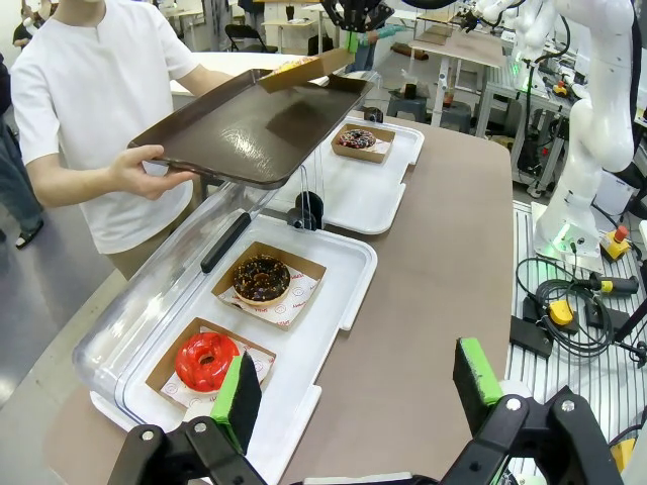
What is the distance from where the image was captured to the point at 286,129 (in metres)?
0.563

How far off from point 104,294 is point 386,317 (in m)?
1.641

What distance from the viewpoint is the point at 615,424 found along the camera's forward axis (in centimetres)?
53.2

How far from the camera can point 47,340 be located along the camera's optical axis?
142.5 cm

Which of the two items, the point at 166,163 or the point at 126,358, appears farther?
the point at 166,163

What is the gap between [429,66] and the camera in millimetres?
3775

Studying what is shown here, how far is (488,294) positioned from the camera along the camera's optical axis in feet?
1.973

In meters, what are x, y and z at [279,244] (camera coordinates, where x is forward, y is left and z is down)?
(0.656, 0.078, -0.007)

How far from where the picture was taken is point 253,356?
0.488 m

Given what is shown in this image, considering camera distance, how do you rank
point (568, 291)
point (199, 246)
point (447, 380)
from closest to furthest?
point (199, 246), point (447, 380), point (568, 291)

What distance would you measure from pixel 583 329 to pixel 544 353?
14.8 cm

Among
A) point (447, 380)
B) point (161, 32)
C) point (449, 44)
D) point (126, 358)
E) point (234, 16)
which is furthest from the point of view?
point (234, 16)

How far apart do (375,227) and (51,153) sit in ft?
1.963

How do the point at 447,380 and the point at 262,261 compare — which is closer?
the point at 447,380

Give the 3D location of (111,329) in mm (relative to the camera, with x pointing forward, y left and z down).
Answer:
(349, 232, 90)

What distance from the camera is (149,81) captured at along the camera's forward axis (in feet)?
2.064

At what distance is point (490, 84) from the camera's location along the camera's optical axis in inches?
77.01

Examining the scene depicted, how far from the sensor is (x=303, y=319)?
55.5 cm

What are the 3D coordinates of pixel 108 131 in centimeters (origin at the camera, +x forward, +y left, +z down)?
(58.3, 40.3, -21.8)

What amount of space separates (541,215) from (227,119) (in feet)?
2.866

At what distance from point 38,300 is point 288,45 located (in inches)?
142.48

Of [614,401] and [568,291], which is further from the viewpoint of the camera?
[568,291]

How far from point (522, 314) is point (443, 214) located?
292 millimetres
